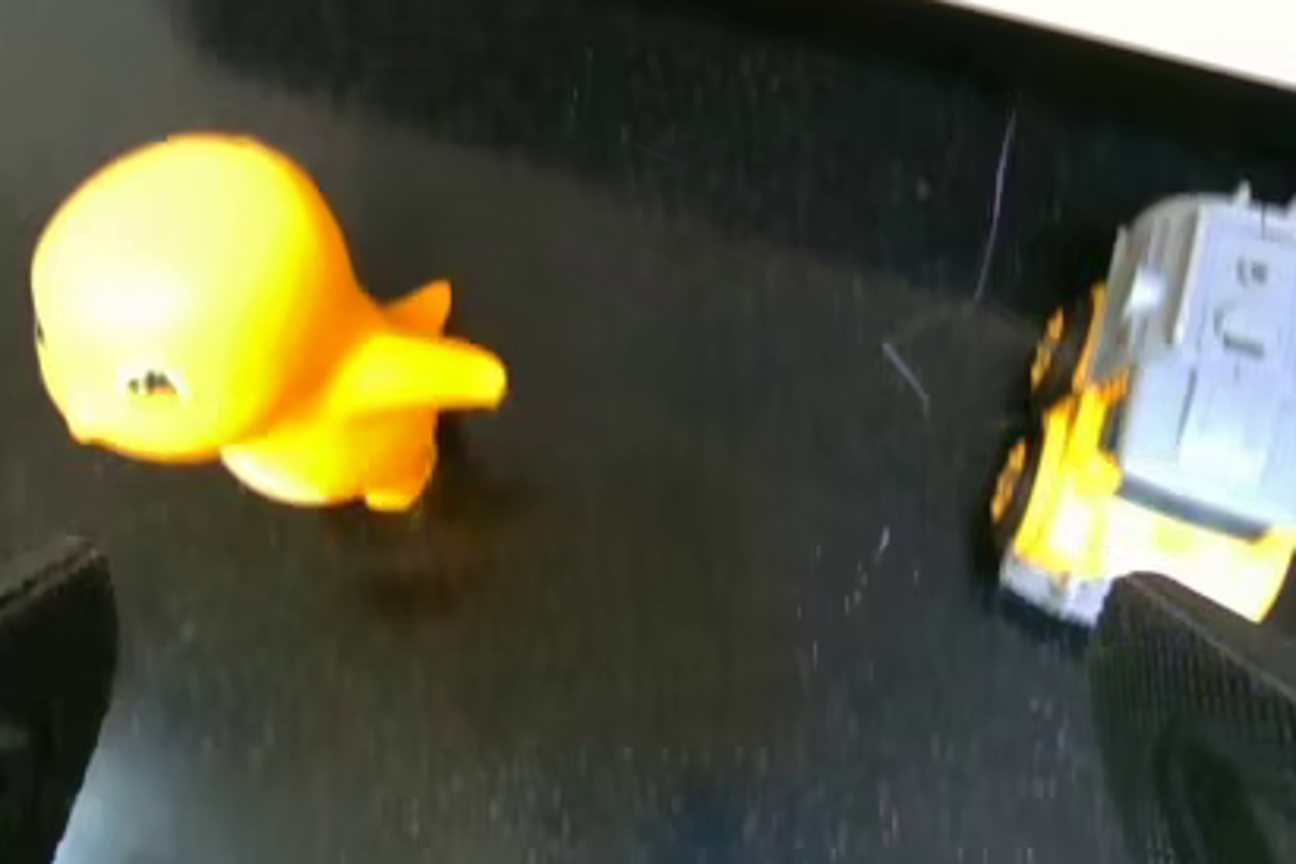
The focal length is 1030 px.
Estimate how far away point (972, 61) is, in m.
0.358
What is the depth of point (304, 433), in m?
0.243
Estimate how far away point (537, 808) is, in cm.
26.7
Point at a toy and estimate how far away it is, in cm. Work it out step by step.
Location: (225, 351)
Opposite edges: (156, 459), (339, 230)
Size in the image = √((339 − 156)² + (459 − 230)²) = 293 px
Actual size ≈ 6.1 cm
Depth = focal length × actual size ÷ size in the image = 1030 × 6.1 ÷ 293 = 21.4 cm
